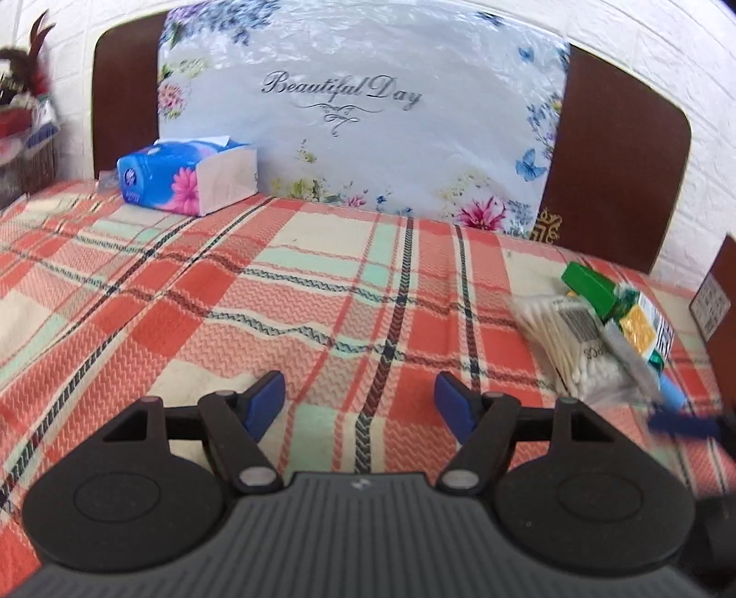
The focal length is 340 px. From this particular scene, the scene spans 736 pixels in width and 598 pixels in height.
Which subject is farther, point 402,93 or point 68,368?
point 402,93

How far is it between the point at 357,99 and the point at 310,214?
13.4 cm

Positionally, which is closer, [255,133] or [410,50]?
[410,50]

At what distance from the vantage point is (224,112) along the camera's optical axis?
0.335 m

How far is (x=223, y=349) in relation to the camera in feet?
0.549

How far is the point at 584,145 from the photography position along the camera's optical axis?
292 mm

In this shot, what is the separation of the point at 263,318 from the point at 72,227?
26.6 centimetres

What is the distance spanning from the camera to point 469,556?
0.040m

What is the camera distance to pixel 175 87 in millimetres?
321

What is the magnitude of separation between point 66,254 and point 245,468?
0.293 m

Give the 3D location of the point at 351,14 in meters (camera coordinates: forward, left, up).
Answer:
(0.265, 0.006, 0.292)

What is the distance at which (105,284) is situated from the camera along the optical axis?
0.196 metres

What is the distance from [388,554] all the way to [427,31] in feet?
1.266

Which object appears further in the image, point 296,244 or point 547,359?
point 296,244

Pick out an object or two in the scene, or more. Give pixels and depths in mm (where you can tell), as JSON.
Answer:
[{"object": "plaid-covered table", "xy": [276, 285], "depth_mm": 218}, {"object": "light blue tube", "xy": [674, 396]}, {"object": "blue tissue pack", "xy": [189, 175], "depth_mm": 272}]

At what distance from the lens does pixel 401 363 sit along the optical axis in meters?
0.175

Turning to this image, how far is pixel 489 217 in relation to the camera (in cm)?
35.9

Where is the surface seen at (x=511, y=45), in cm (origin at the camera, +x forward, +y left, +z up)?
(25.5, -15.7, 25.9)
